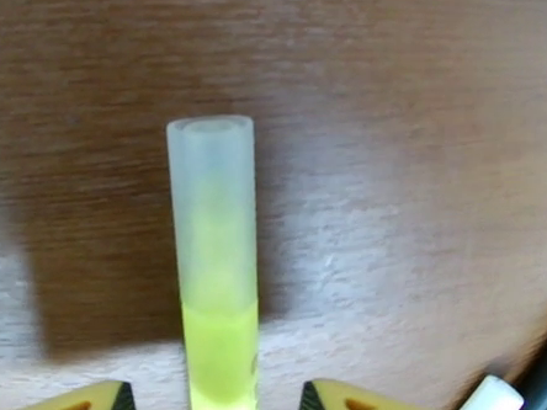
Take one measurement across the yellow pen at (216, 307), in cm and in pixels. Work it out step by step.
Real size ~ 1.4 cm
Endpoints: (182, 308), (256, 306)
Size in pixels = sqrt((256 - 182)**2 + (308 - 306)**2) = 74 px
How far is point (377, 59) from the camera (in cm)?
9.9
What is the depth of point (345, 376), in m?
0.117
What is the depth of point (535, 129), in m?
0.112
